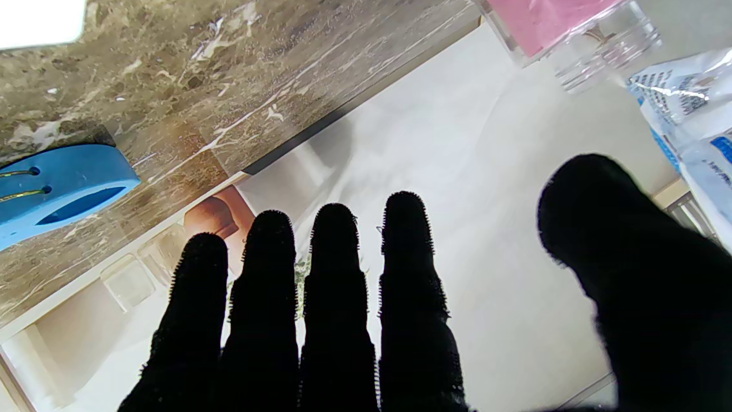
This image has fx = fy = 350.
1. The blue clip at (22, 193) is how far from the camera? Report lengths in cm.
15.6 cm
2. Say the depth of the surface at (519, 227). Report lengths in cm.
64.6 cm
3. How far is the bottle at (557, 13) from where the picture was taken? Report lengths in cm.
18.3 cm
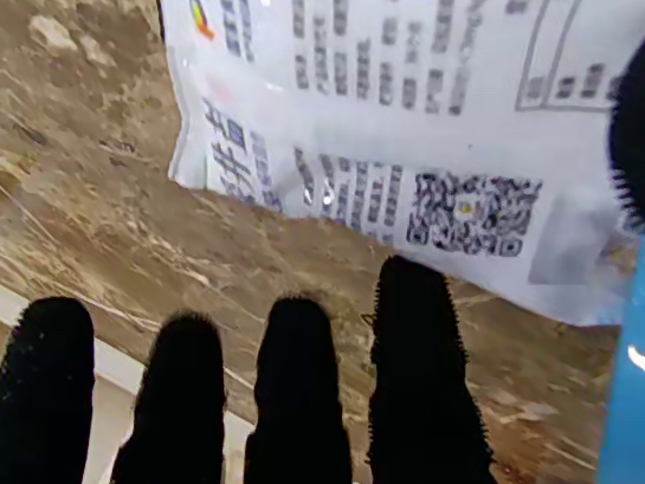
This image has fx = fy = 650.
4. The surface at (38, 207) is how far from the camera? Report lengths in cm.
29.0 cm
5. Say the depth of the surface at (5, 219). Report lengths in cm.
32.3 cm
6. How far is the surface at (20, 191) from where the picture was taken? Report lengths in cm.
28.5 cm
